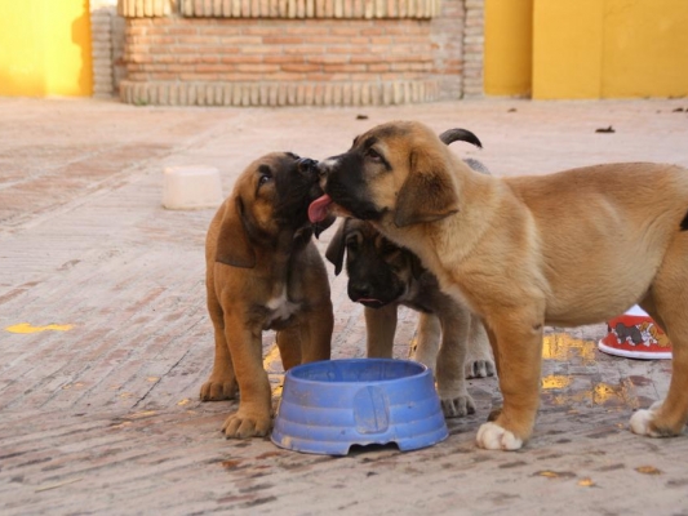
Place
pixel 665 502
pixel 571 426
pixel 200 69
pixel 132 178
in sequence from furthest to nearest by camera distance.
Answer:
pixel 200 69 → pixel 132 178 → pixel 571 426 → pixel 665 502

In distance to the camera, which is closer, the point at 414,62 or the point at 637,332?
the point at 637,332

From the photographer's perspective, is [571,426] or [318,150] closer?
[571,426]

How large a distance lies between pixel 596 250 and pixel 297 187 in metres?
1.24

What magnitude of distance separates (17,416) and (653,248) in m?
2.72

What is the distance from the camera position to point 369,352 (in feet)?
18.2

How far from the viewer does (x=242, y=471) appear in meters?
4.37

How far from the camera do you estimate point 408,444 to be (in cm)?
455

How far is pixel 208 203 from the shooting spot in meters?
10.5

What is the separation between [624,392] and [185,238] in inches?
182

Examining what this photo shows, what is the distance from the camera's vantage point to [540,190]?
4.77m

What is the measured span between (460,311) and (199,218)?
505 cm

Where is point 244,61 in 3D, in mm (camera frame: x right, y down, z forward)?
(-1655, -3278, 20051)

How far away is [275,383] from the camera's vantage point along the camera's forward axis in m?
5.76

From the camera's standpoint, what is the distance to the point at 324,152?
13.2 metres

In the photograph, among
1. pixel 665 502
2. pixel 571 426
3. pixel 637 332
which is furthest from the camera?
pixel 637 332

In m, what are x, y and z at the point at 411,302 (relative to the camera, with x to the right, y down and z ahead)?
(0.29, 0.19, 5.24)

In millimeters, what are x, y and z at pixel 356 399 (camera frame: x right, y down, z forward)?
(49, 531, 4519)

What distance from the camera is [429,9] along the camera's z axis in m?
20.4

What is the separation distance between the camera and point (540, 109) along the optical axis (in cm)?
1973

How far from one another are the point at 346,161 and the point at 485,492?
4.33 feet

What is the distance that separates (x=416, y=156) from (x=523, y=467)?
3.93 ft

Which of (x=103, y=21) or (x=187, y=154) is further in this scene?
(x=103, y=21)
